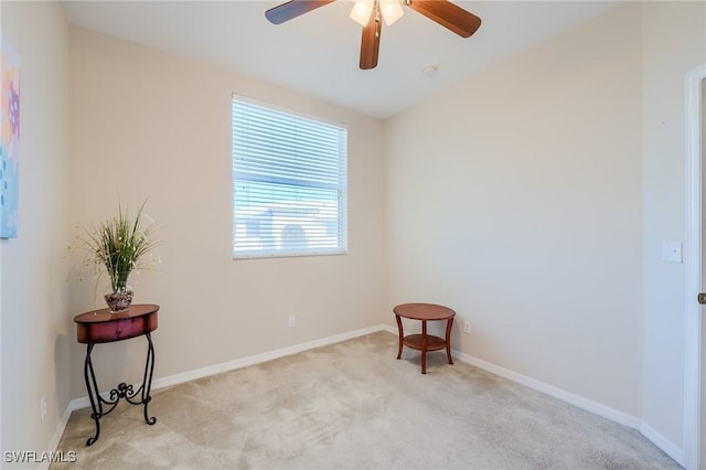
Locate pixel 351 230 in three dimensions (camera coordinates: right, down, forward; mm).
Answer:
(-20, -60, 3719)

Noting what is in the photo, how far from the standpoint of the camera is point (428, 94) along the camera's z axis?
3.25 metres

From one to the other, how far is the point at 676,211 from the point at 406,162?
7.85 feet

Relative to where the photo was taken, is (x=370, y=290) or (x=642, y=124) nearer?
(x=642, y=124)

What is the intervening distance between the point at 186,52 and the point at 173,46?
101mm

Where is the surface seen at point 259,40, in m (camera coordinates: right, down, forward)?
(-0.72, -1.50, 2.36)

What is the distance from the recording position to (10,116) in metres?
1.28

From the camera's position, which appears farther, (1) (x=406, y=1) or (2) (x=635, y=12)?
(2) (x=635, y=12)

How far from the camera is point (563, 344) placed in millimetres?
2311

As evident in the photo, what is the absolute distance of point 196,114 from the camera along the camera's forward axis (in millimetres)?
2662

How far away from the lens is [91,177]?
224 cm

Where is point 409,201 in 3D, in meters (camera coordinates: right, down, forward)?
(0.67, -0.40, 3.63)

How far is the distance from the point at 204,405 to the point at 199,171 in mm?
1859

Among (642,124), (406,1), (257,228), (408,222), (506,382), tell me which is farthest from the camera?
(408,222)

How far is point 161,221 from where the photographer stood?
8.23ft

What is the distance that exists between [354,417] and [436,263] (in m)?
1.79

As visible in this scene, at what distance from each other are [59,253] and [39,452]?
110 centimetres

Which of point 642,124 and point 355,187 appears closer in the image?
point 642,124

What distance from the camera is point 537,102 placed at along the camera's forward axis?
2451 mm

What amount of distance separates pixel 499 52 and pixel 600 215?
1.51 m

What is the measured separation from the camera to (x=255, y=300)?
298 cm

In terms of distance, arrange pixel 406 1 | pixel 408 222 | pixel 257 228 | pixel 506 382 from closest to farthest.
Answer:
pixel 406 1 < pixel 506 382 < pixel 257 228 < pixel 408 222

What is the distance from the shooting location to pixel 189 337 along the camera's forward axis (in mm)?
2621
